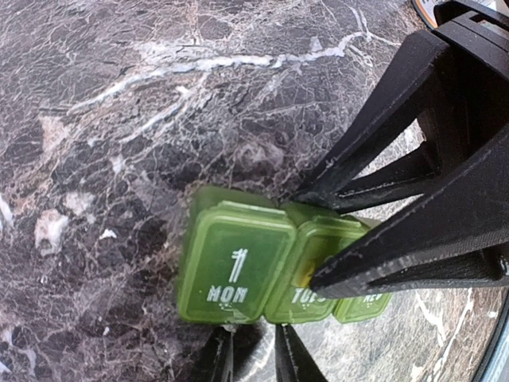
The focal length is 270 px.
Prompt: Robot, how far up or down in your own frame do you need to shift to line up with the green pill box near (231, 267)?
a) 0.038m down
b) 0.038m up
Response: b)

Prompt: lateral offset of the green pill box near (231, 267) from the gripper fingers?
Response: 0.007m to the left

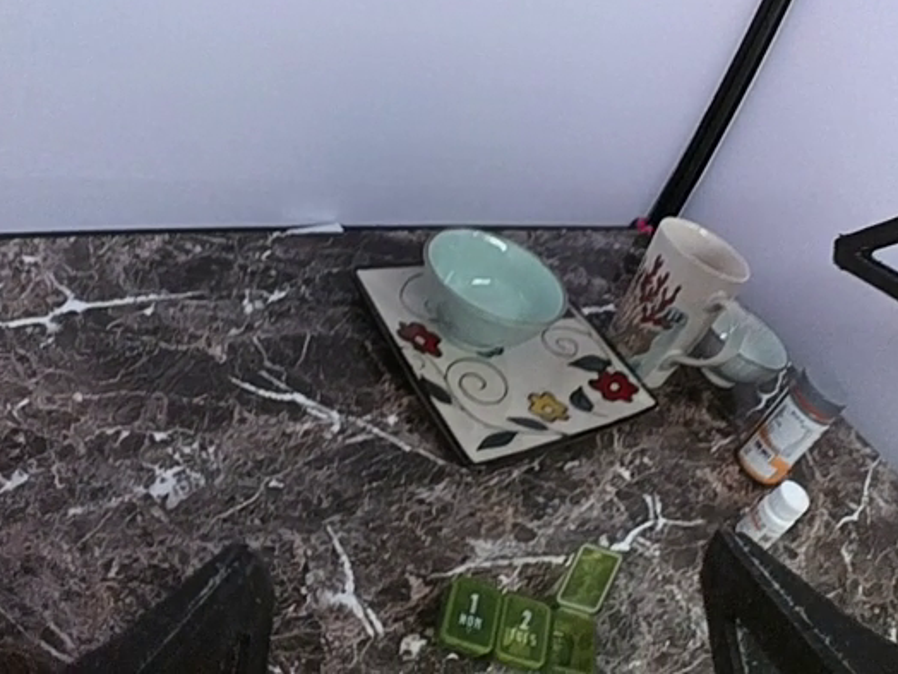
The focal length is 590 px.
Prompt: lateral offset of the small white cap near (777, 510) from the gripper fingers?
a) 0.221m to the right
b) 0.221m to the left
Response: a)

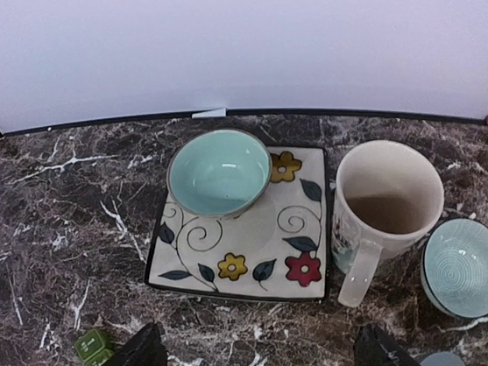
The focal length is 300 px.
Prompt: lateral offset of the cream mug near (387, 202) from the gripper fingers?
a) 0.122m to the right
b) 0.122m to the left
Response: a)

